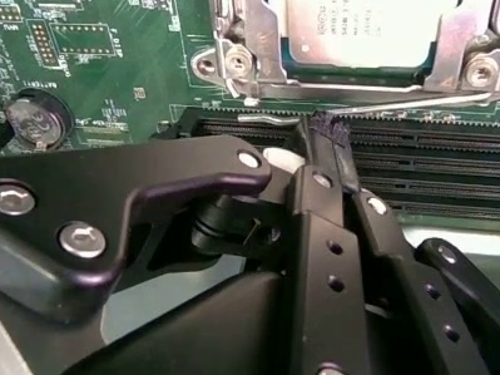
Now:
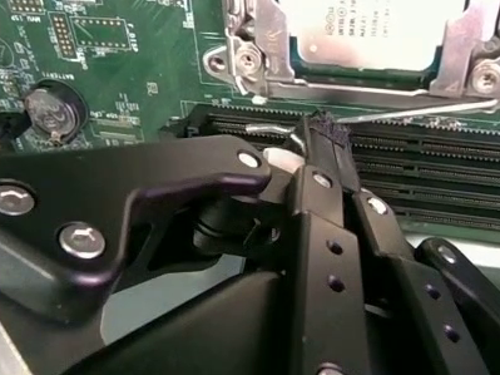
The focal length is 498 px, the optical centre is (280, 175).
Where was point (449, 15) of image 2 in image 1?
[442, 10]
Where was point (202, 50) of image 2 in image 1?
[190, 53]
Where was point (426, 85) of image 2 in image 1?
[420, 81]
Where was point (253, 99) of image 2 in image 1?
[245, 101]
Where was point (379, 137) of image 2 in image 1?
[374, 134]
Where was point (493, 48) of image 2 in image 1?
[486, 41]
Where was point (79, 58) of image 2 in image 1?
[61, 65]
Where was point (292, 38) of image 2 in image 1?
[283, 39]
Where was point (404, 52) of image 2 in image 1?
[397, 49]
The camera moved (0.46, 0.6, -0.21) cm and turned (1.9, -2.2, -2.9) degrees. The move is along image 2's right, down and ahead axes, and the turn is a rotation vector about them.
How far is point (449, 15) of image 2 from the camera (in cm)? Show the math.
Same point in image 1: (442, 10)
Lens distortion: small
With the camera's turn undone = (442, 10) rotated by (-1.9, 2.2, 2.9) degrees = (469, 35)
Disparity in x = 469 - 449 = 20 px
Pixels from centre = 469 - 280 = 189 px
Depth = (focal length * move right - pixels from centre * move ahead) / disparity = (498 * 0.46 - 189 * (-0.21)) / 20 = (229.08 - (-39.69)) / 20 = 268.77 / 20 = 13.4 cm
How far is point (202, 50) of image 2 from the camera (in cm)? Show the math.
Same point in image 1: (190, 53)
Lens distortion: small
With the camera's turn undone = (190, 53) rotated by (-1.9, 2.2, 2.9) degrees = (216, 67)
Disparity in y = 67 - 50 = 17 px
Pixels from centre = 67 - 175 = -108 px
Depth = (focal length * move down - pixels from centre * move ahead) / disparity = (498 * 0.6 - (-108) * (-0.21)) / 17 = (298.8 - 22.68) / 17 = 276.12 / 17 = 16.2 cm
